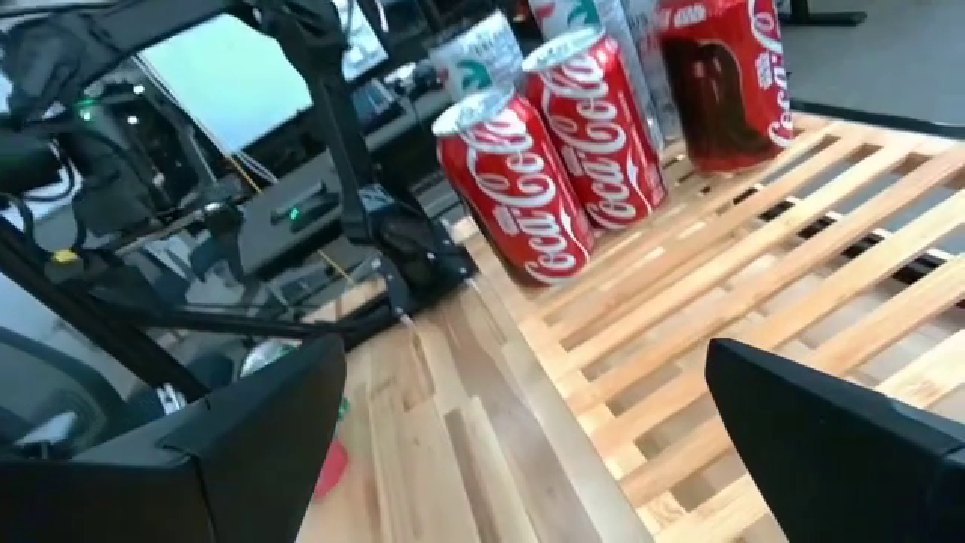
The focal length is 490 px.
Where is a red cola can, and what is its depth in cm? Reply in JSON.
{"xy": [578, 82], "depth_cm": 27.6}
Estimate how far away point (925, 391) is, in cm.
18.0
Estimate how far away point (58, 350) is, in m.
1.574
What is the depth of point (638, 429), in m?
0.224
